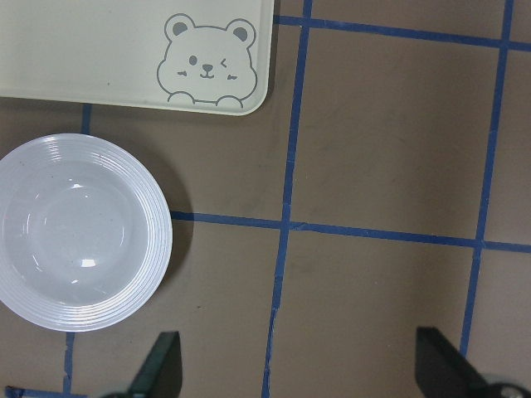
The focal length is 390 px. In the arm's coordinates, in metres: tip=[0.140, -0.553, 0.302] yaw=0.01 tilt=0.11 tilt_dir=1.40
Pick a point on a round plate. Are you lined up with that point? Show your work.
Round plate: at (85, 238)
Where the gripper would land: (273, 245)
Offset right in the picture ≈ -0.223 m
Offset up in the picture ≈ 0.015 m
Picture right, in the arm's axes = (cos(yaw), sin(yaw)) = (cos(0.01), sin(0.01)) = (1.000, 0.010)
Picture up, in the arm's axes = (-sin(yaw), cos(yaw)) = (-0.010, 1.000)
Move = offset right × picture right + offset up × picture up = -0.223 × (1.000, 0.010) + 0.015 × (-0.010, 1.000) = (-0.223, 0.013) m
New position = tip + move = (0.140, -0.553) + (-0.223, 0.013) = (-0.083, -0.540) m
Distance to move = √((-0.223)² + 0.013²) = 0.223 m
Lined up (within 0.02 m)? 0.223 ≥ 0.02, so no
